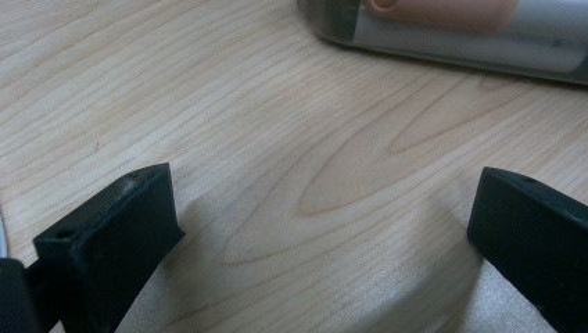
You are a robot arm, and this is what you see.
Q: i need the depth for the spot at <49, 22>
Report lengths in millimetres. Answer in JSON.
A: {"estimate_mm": 136}
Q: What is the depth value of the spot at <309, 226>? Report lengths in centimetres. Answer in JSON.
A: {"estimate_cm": 9.9}
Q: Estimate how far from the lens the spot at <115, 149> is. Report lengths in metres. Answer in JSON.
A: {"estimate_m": 0.110}
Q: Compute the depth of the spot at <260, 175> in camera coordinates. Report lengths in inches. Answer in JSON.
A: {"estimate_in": 4.2}
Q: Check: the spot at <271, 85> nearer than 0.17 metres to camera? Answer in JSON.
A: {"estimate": true}
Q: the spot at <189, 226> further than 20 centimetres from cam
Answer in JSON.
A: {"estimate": false}
